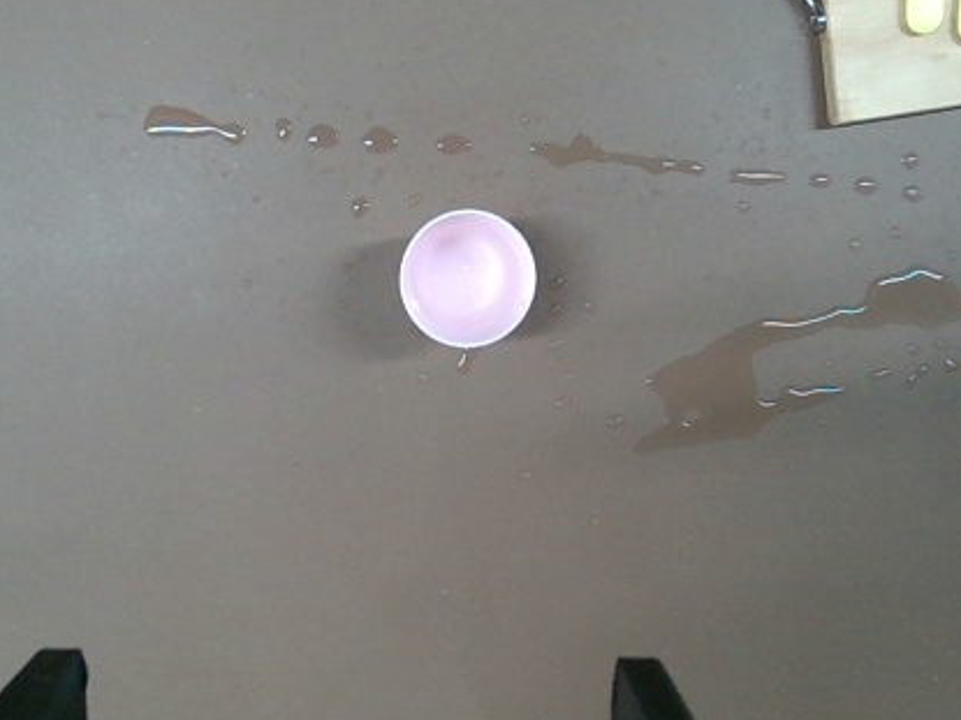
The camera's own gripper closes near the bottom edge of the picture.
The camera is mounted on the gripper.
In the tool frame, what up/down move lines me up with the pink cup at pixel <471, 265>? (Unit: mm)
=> Go 92 mm up.
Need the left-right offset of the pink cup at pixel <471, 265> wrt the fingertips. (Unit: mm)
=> Maybe 50 mm right.
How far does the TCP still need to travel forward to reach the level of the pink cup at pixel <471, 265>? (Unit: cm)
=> Still 41.7 cm.
